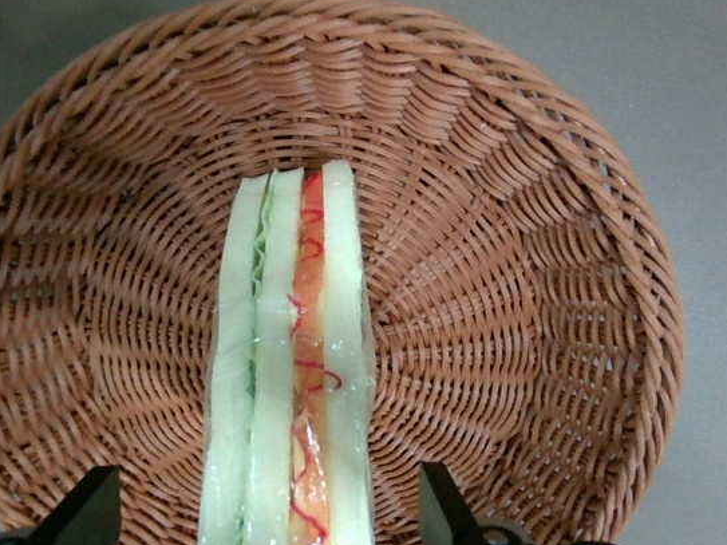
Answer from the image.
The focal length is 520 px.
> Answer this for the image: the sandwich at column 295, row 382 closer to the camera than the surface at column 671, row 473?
Yep
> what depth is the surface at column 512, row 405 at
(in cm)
25 cm
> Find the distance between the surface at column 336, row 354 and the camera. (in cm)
17 cm
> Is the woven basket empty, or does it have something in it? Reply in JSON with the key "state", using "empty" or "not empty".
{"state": "not empty"}
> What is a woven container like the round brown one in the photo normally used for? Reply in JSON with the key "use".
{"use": "holding or carrying items"}
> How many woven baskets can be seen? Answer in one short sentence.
There is one woven basket.
